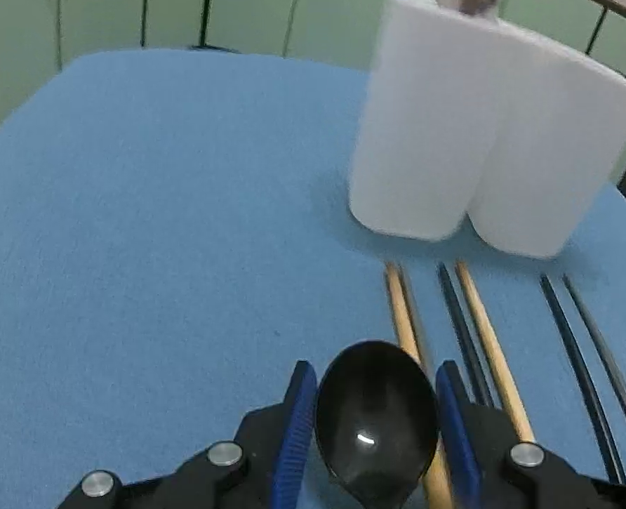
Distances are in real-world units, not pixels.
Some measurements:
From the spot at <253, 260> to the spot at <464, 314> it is 104 mm.
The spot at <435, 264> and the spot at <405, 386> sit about 121 mm from each other.
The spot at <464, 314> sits 197 mm from the camera.
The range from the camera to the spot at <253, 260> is 204 mm.
